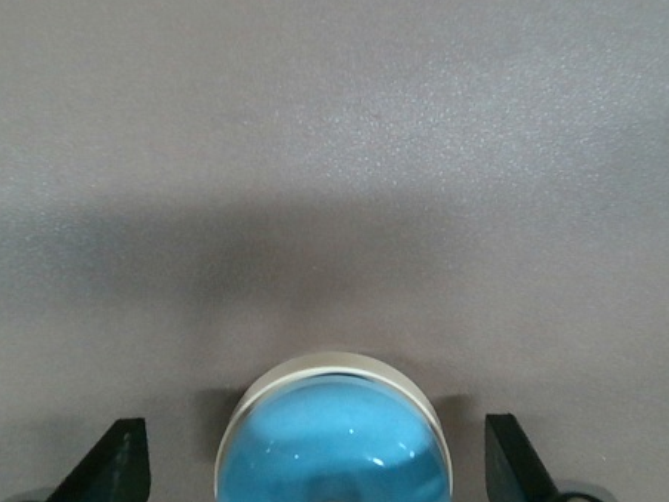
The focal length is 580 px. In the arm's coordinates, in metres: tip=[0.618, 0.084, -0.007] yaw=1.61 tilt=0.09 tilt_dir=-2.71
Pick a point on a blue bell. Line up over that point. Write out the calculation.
Blue bell: at (329, 479)
Going straight down, the gripper lands at: (316, 427)
Offset right in the image ~ 0.006 m
Offset up in the image ~ 0.002 m
Image right, in the arm's axes = (cos(yaw), sin(yaw)) = (cos(1.61), sin(1.61)) = (-0.039, 0.999)
Image up, in the arm's axes = (-sin(yaw), cos(yaw)) = (-0.999, -0.039)
Move = offset right * image right + offset up * image up = 0.006 * (-0.039, 0.999) + 0.002 * (-0.999, -0.039) = (-0.002, 0.006) m
New position = tip + move = (0.618, 0.084) + (-0.002, 0.006) = (0.616, 0.090) m
Distance to move = sqrt((-0.002)**2 + 0.006**2) = 0.006 m
Lined up before the move (within 0.02 m)? 0.006 < 0.02, so yes
